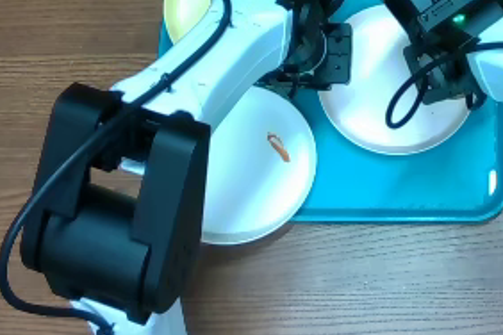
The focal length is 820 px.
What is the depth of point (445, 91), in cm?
83.8
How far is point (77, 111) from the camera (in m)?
0.482
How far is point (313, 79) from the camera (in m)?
0.831
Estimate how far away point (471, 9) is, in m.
0.670
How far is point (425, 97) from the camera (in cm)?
84.0
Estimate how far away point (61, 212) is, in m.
0.486
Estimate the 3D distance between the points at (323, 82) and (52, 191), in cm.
37.6
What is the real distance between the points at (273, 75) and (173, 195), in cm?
37.0
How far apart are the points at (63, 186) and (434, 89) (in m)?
0.436
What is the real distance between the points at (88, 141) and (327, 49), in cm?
37.5
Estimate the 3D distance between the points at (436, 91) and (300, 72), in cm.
14.3
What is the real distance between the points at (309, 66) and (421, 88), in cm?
12.3
